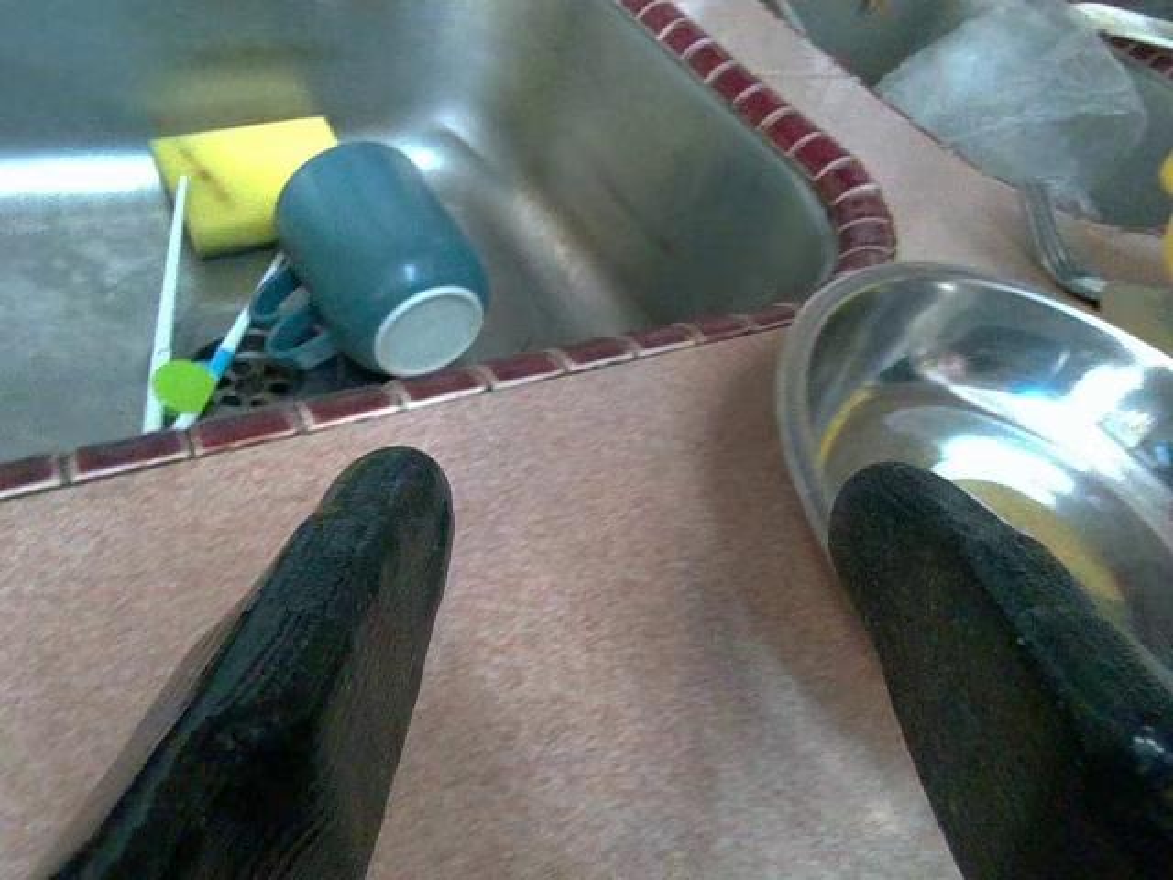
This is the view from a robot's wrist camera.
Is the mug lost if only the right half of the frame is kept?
yes
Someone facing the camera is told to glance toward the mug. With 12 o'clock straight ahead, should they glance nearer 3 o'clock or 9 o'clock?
3 o'clock
